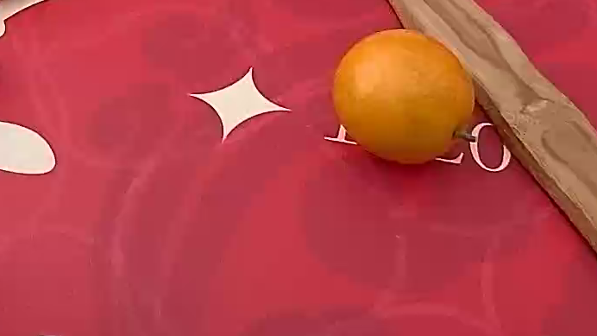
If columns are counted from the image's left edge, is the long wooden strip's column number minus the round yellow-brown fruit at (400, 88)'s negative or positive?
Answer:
positive
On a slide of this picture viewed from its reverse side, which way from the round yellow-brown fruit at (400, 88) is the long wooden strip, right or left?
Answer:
left
